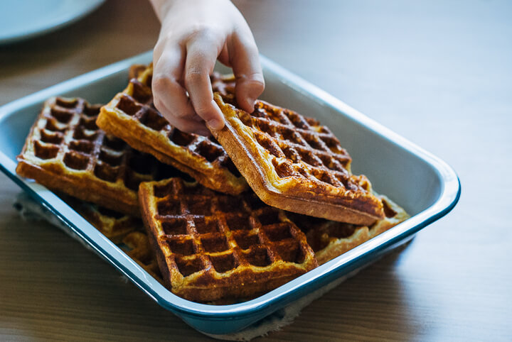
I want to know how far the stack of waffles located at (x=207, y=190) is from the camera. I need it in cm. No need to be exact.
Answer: 51 cm.
